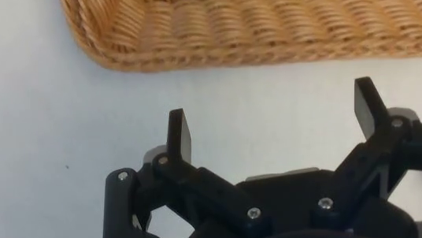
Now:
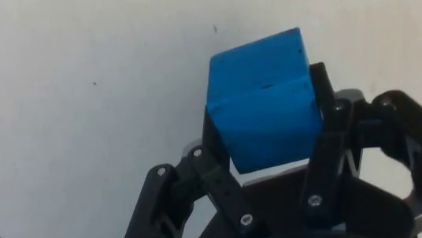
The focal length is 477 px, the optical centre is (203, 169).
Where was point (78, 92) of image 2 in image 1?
[49, 173]
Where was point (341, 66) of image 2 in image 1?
[288, 156]
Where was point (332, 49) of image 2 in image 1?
[281, 143]
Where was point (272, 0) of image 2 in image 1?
[233, 105]
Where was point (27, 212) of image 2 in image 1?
out of view
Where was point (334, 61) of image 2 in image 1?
[282, 152]
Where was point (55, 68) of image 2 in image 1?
[28, 153]
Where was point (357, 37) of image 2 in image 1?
[302, 135]
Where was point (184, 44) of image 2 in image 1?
[153, 136]
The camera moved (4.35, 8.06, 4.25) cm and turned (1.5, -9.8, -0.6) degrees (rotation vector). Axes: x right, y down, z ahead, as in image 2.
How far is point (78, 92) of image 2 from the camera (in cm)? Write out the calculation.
Same point in image 1: (49, 173)
Lens distortion: small
Without the rotation = (49, 173) rotated by (-1.5, 9.8, 0.6) degrees = (135, 184)
Shift in y = 184 - 92 = 92 px
Pixels from centre = 184 - 169 = 15 px
Depth = (focal length · move down - pixels from centre · move ahead) / shift = (477 · 8.06 - 15 · 4.25) / 92 = (3844.62 - 63.75) / 92 = 3780.87 / 92 = 41.1 cm
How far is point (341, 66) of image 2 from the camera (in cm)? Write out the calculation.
Same point in image 1: (288, 156)
Lens distortion: small
Without the rotation = (288, 156) rotated by (-1.5, 9.8, 0.6) degrees = (376, 170)
Shift in y = 170 - 66 = 104 px
Pixels from centre = 170 - 169 = 1 px
Depth = (focal length · move down - pixels from centre · move ahead) / shift = (477 · 8.06 - 1 · 4.25) / 104 = (3844.62 - 4.25) / 104 = 3840.37 / 104 = 36.9 cm
